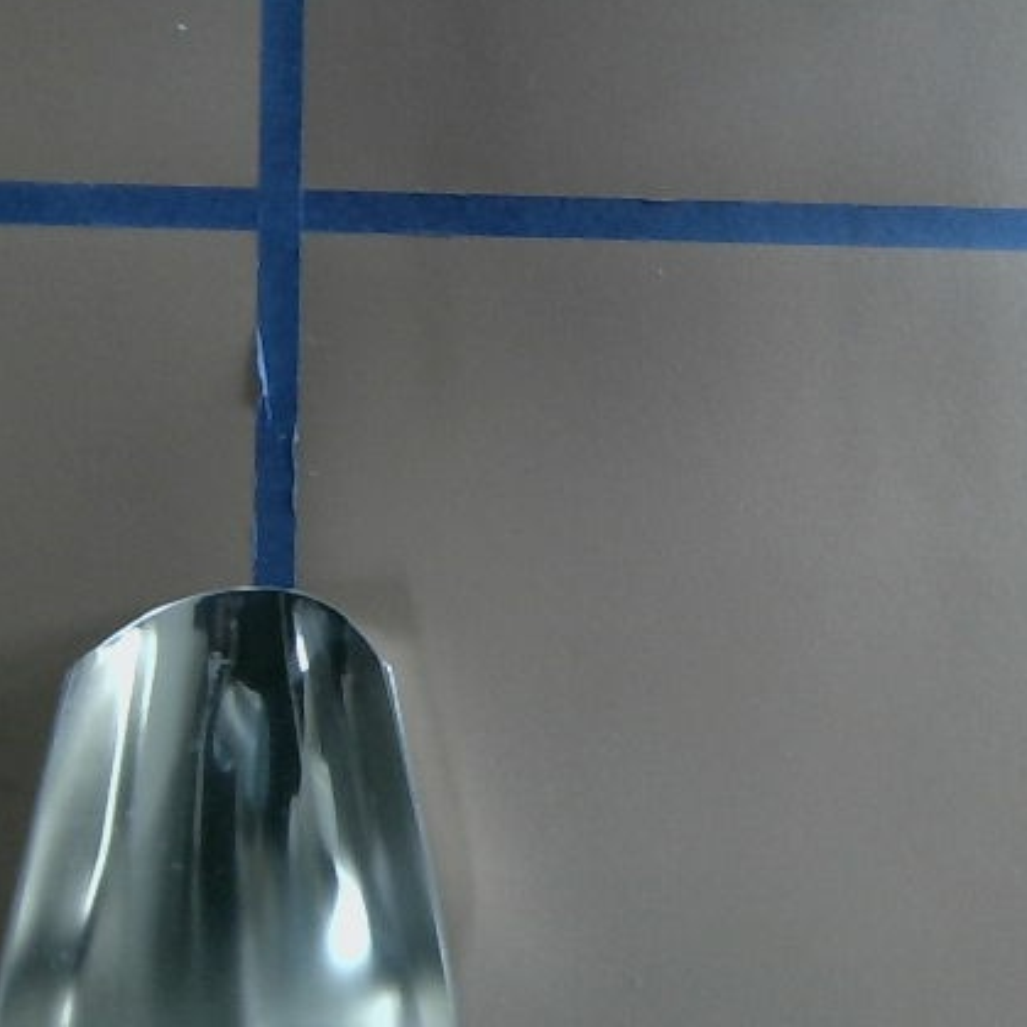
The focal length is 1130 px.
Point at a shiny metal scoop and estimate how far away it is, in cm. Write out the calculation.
Pixel: (226, 873)
Edges: (37, 807), (415, 807)
Apparent size = 415 - 37 = 378 px
Physical size ≈ 8.1 cm
Distance = focal length · physical size / apparent size = 1130 · 8.1 / 378 = 24.2 cm
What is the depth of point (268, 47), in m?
0.267
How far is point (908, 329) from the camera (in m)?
0.277
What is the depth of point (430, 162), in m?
0.270
